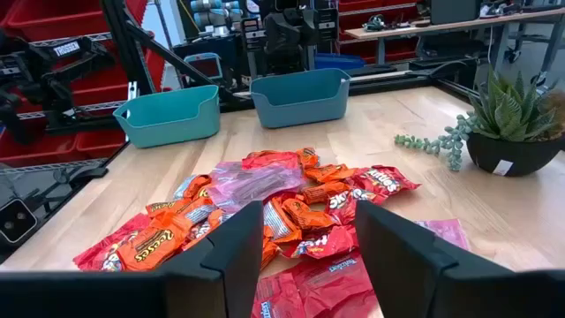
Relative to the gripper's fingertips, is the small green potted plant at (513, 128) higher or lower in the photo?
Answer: In the photo, the small green potted plant at (513, 128) appears higher than the gripper's fingertips.
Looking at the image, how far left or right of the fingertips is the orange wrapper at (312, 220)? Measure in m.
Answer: To line the gripper up with the orange wrapper at (312, 220), it needs to move 0.018 m right.
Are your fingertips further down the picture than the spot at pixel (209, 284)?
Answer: No.
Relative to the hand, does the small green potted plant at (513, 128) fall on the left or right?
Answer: The small green potted plant at (513, 128) lies to the gripper's right.
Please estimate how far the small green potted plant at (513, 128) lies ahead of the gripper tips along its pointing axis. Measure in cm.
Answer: The small green potted plant at (513, 128) lies ahead of the gripper tips, along the gripper axis, by 20.9 cm.
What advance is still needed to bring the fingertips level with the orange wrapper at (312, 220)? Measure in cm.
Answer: The orange wrapper at (312, 220) lies ahead of the gripper tips, along the gripper axis, by 15.6 cm.
